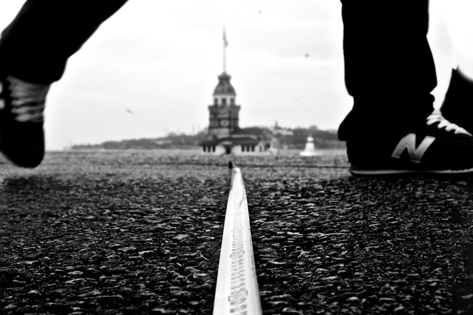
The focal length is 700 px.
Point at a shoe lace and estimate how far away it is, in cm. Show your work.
Position in the image: (27, 100)
Opposite edges: (19, 78), (36, 122)
Span in pixels = √((36 − 19)² + (122 − 78)²) = 47 px
Physical span ≈ 8.7 cm
Distance from the camera = focal length × physical span / span in pixels = 700 × 8.7 / 47 = 129.6 cm
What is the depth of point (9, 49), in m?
1.224
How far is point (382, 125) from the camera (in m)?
1.226
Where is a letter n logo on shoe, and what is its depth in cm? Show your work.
Position in the image: (412, 147)
Opposite edges: (390, 155), (433, 141)
Span in pixels = √((433 − 390)² + (155 − 141)²) = 45 px
Physical span ≈ 7.6 cm
Distance from the camera = focal length × physical span / span in pixels = 700 × 7.6 / 45 = 118.2 cm
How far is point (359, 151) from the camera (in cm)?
126.0
